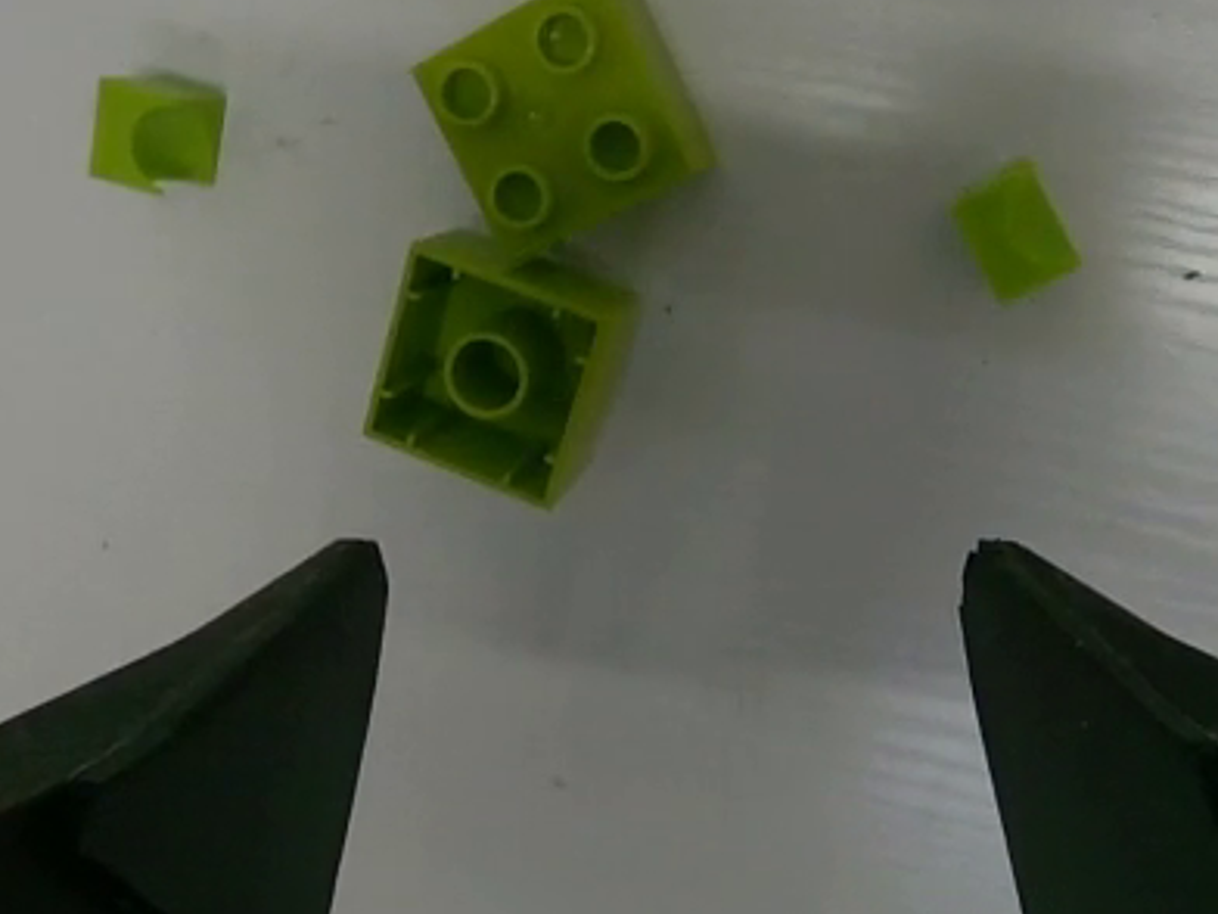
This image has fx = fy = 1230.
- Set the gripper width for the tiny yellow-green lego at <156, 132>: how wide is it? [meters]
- roughly 0.019 m
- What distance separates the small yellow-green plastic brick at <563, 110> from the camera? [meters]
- About 0.170 m.
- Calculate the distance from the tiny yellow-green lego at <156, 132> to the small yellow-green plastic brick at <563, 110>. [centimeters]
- Roughly 7.1 cm in a straight line.
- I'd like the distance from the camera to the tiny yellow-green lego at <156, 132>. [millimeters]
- It's about 193 mm away.
